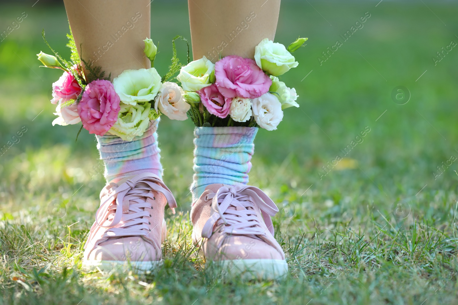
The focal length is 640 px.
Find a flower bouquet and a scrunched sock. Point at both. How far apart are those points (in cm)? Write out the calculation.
Flower bouquet: at (114, 96), depth ≈ 78.0 cm
Scrunched sock: at (222, 157), depth ≈ 81.3 cm
Difference in the image plane ≈ 15.1 cm
Depth difference = 81.3 − 78.0 = 3.3 cm
Straight-line distance = √(difference in the image plane² + depth difference²) = √(15.1² + 3.3²) = 15.5 cm
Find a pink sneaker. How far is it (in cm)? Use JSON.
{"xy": [129, 225], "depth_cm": 77.6}
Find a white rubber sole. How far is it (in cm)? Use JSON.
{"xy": [124, 263], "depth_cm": 73.2}
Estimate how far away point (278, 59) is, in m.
0.775
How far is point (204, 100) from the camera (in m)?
0.783
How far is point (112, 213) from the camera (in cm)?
80.6
